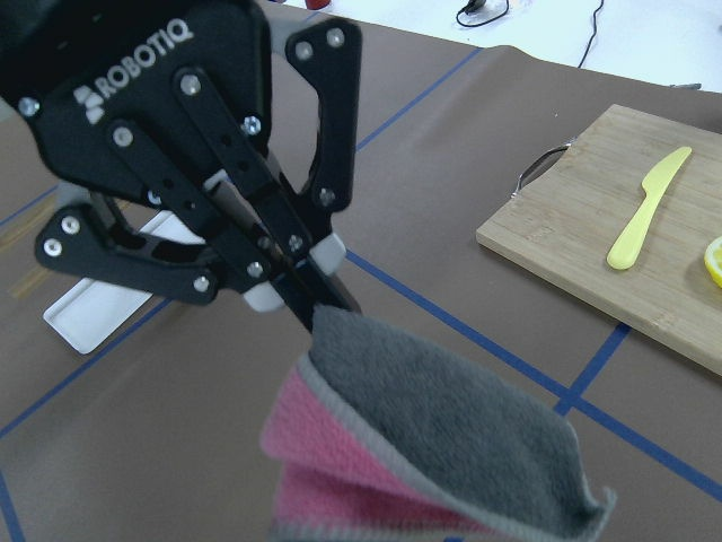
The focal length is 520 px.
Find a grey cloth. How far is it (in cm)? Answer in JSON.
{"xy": [475, 443], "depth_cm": 17.1}
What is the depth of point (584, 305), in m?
0.45
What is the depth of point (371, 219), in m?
0.59
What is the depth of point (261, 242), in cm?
21.6
